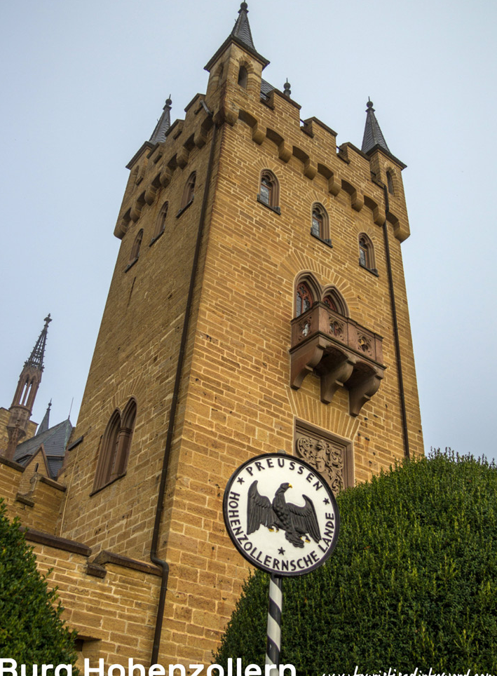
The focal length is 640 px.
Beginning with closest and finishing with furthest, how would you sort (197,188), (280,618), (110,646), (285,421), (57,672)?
(280,618)
(57,672)
(110,646)
(285,421)
(197,188)

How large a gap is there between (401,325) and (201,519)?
899 cm

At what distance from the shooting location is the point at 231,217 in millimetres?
14140

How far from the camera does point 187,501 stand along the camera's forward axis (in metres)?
9.86

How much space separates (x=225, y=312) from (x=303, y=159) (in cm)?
670

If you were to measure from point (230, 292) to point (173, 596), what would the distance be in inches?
238

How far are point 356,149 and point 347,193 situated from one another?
7.00 ft

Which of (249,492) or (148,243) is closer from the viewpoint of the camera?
(249,492)

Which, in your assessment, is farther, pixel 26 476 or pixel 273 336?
pixel 26 476

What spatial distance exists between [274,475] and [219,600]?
5219 mm

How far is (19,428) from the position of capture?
43.3 m

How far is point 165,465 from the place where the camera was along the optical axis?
33.8ft

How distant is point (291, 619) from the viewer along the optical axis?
650cm

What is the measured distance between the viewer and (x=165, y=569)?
9.11 meters

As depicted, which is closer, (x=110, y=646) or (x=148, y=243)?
(x=110, y=646)

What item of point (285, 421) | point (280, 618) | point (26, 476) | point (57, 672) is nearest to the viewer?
point (280, 618)

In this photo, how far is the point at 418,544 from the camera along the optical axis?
261 inches

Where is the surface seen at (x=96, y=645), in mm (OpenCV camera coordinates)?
(-1919, 3877, 8085)

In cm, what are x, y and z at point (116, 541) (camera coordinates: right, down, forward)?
(-223, 343, 1084)

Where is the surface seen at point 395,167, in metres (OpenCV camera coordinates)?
(4.81, -5.58, 21.02)

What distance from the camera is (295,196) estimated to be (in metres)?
16.4

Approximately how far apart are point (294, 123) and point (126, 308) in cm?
688

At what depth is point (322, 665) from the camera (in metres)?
5.96
